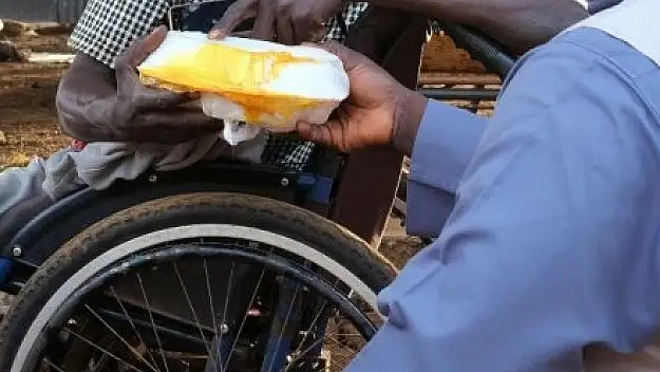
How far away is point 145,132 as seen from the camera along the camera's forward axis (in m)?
2.17

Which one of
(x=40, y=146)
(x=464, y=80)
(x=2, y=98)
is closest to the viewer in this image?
(x=464, y=80)

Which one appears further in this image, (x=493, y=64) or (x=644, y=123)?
(x=493, y=64)

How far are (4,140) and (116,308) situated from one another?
6381 mm

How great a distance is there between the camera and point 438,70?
4835 mm

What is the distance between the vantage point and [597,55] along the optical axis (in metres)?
1.15

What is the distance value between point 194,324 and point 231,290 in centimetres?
13

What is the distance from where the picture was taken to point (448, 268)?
1.14 metres

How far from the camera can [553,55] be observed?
3.85ft

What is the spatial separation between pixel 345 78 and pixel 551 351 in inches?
28.7

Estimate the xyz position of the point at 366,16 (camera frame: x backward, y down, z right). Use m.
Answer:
(-2.23, -0.31, 0.07)

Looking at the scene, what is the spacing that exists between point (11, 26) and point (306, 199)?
19.0 metres

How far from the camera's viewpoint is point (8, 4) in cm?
2597

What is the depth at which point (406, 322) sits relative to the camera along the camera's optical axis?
115 cm

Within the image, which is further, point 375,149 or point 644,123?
point 375,149

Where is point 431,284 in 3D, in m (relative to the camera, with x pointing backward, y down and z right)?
(-1.15, 0.09, 0.09)

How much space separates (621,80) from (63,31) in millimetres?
20895

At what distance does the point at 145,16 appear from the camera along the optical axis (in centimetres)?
258

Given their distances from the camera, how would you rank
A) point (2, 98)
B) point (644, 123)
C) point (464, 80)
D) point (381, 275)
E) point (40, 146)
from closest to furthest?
point (644, 123), point (381, 275), point (464, 80), point (40, 146), point (2, 98)

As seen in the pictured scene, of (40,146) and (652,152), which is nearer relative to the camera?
(652,152)

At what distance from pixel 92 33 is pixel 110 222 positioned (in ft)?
1.84

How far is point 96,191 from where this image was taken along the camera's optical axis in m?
2.36

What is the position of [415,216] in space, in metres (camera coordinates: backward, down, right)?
(-1.69, 0.04, 0.12)
